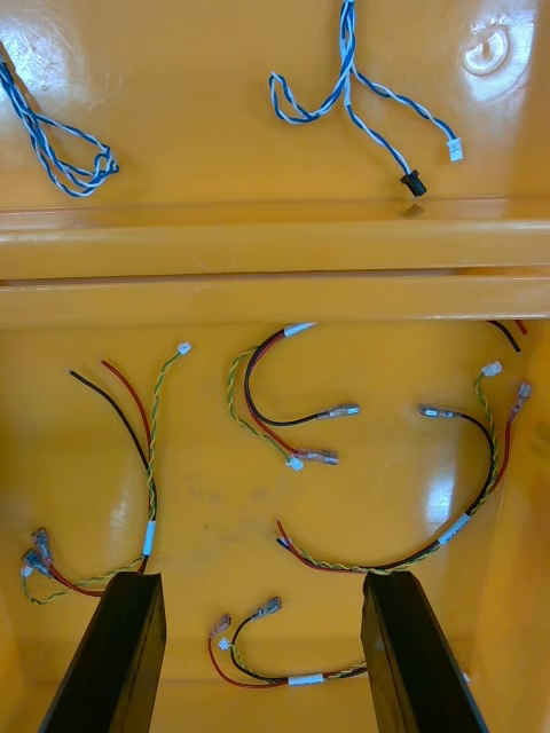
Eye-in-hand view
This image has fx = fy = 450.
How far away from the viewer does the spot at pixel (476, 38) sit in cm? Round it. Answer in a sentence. The camera sees the spot at pixel (476, 38) at a depth of 17 cm.
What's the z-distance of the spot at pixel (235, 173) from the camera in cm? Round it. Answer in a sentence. The distance from the camera to the spot at pixel (235, 173) is 19 cm.
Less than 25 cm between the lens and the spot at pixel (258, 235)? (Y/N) Y
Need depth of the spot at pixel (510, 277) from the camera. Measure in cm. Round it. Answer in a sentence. In this image, the depth of the spot at pixel (510, 277) is roughly 14 cm.
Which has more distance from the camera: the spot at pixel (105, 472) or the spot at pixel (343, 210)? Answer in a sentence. Depth comparison of the spot at pixel (343, 210) and the spot at pixel (105, 472): the farther is the spot at pixel (105, 472).
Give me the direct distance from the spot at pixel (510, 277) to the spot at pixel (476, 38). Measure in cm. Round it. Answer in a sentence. The real-world distance between the spot at pixel (510, 277) and the spot at pixel (476, 38) is approximately 10 cm.
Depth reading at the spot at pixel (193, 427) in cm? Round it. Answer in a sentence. From where the picture was taken, the spot at pixel (193, 427) is about 23 cm away.
